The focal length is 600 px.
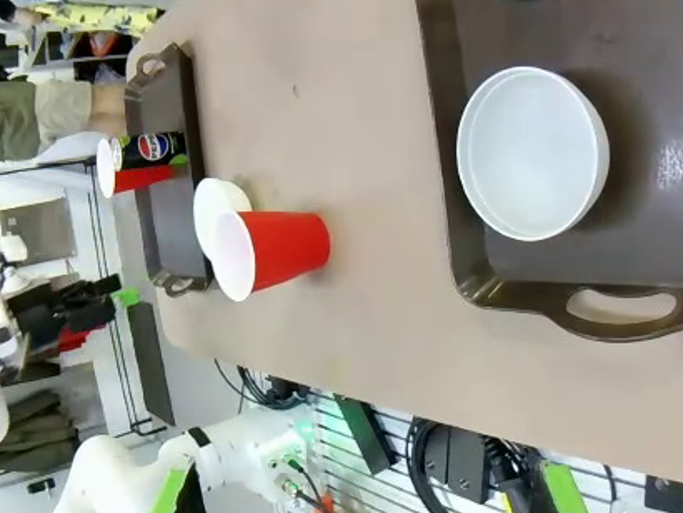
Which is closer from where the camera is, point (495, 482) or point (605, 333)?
point (605, 333)

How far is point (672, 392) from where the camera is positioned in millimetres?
367

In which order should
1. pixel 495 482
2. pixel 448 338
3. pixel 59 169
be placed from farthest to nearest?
1. pixel 59 169
2. pixel 495 482
3. pixel 448 338

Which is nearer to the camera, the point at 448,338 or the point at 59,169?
the point at 448,338

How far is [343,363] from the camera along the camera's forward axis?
27.01 inches

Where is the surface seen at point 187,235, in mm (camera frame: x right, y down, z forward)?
(-250, -36, 964)

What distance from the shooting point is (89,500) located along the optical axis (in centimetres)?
89.1

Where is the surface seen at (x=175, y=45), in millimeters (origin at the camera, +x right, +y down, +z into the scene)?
(-249, -321, 856)

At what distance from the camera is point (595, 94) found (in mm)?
381

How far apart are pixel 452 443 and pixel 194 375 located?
10.044 ft

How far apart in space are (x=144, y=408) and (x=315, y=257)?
3984mm

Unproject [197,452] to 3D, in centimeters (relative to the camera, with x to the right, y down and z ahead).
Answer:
(-25.1, 33.3, 98.4)

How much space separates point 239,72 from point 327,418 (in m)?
0.575

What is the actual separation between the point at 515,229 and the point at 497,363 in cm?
14.4

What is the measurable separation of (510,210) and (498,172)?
0.105 feet

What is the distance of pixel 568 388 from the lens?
1.448ft

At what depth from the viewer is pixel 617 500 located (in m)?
0.553

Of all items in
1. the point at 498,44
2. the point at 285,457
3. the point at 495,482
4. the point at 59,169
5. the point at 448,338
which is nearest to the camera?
the point at 498,44

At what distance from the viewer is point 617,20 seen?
356 millimetres

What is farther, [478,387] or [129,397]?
[129,397]

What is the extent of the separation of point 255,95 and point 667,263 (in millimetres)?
539

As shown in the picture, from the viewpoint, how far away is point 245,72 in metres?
0.753

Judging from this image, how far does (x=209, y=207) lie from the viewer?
76.8cm
